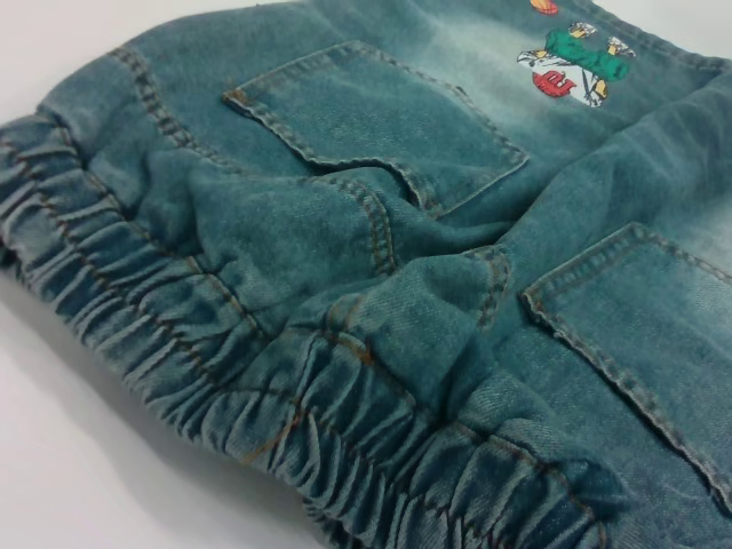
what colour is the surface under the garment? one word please white
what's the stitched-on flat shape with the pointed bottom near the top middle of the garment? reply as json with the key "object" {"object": "back pocket"}
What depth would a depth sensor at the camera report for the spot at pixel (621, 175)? I'd say 349 millimetres.
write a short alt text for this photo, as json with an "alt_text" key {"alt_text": "close-up of a denim garment with an elastic gathered edge, two patch pockets and a small colourful cartoon print, lying on a white surface"}
